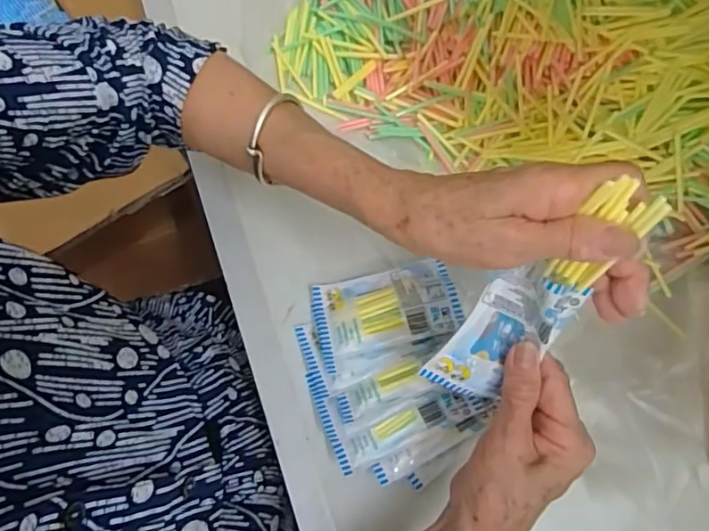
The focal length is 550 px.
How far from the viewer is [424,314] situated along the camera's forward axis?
40.4cm

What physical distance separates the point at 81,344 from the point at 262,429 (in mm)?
204

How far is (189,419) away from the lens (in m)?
0.365

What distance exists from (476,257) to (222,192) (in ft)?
0.781

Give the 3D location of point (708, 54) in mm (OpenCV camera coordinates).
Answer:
(280, -167, 438)

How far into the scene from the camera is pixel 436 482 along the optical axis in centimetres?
38.9

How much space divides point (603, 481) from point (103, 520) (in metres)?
0.319

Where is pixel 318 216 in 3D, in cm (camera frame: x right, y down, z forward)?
(-2.8, -3.9, 44.1)

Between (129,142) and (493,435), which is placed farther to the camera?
(129,142)

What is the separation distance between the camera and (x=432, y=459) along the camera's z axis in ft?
1.261

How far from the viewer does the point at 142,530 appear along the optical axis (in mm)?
300

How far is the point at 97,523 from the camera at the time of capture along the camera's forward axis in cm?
27.7

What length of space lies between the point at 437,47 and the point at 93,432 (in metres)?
0.388

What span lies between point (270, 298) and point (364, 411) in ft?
0.379

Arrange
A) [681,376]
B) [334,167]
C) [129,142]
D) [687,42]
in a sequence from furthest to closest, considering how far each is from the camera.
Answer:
[687,42] > [681,376] > [129,142] > [334,167]

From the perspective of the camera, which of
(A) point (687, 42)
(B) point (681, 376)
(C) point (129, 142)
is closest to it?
(C) point (129, 142)

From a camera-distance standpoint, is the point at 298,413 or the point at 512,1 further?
the point at 512,1

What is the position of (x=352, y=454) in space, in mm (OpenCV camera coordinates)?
(-1, 129, 377)

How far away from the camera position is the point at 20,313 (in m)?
0.261

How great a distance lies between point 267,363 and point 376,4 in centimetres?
32.1

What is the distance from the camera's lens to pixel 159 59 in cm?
33.0

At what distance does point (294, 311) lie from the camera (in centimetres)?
42.9

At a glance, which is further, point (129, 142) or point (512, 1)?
point (512, 1)
